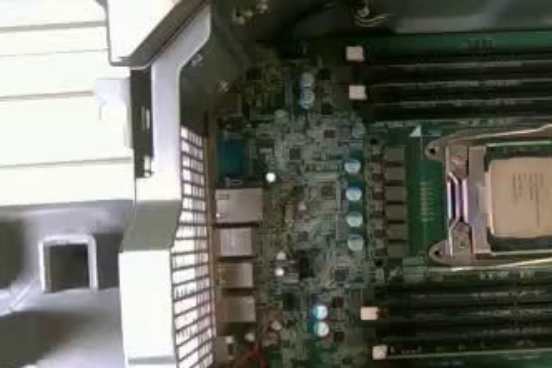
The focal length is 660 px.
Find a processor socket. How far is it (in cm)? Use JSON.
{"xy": [522, 185], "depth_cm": 35.0}
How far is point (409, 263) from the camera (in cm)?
35.7
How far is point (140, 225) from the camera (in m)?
0.215
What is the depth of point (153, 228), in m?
0.214
